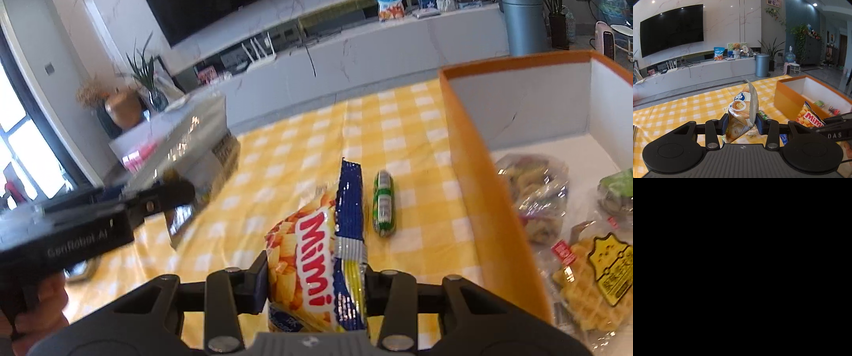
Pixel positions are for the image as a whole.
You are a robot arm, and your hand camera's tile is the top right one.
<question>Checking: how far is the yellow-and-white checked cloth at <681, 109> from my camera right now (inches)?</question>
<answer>16.0</answer>
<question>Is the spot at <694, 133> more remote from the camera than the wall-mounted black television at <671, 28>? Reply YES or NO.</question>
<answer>NO.</answer>
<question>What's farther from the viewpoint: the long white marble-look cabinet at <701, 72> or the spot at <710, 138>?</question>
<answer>long white marble-look cabinet at <701, 72></answer>
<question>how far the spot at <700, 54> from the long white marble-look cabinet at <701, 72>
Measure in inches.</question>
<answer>15.0</answer>
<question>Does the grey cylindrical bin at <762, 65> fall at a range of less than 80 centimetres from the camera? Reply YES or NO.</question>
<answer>NO.</answer>
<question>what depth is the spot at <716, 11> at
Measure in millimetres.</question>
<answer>1345</answer>
